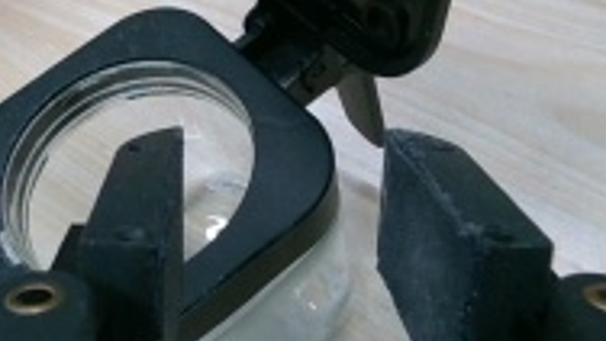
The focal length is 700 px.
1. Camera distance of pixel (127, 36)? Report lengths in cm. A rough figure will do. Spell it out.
seventeen centimetres
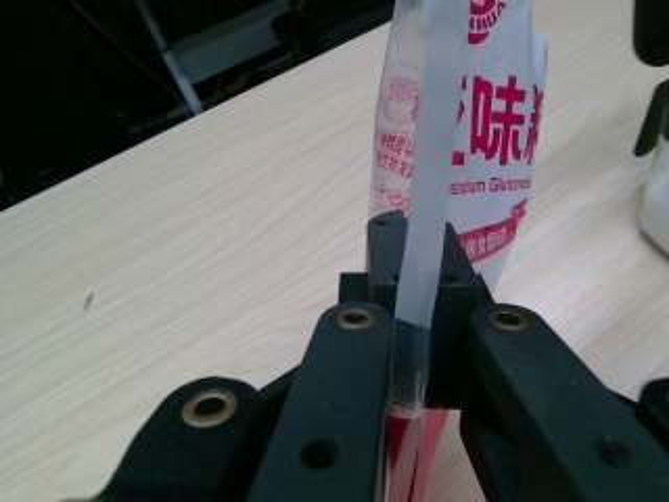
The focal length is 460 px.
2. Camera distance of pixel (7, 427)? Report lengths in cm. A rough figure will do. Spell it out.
twenty-nine centimetres
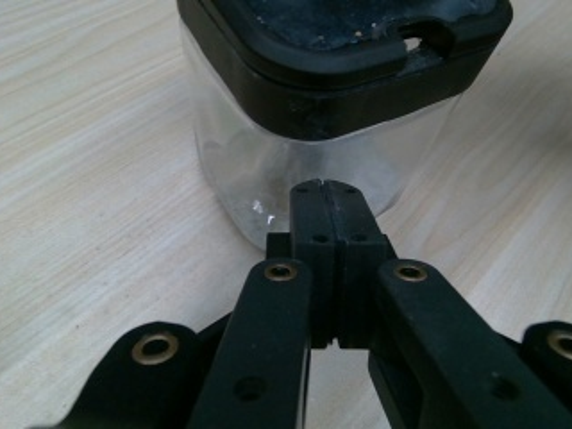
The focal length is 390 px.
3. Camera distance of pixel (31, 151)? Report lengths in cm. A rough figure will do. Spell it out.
sixteen centimetres
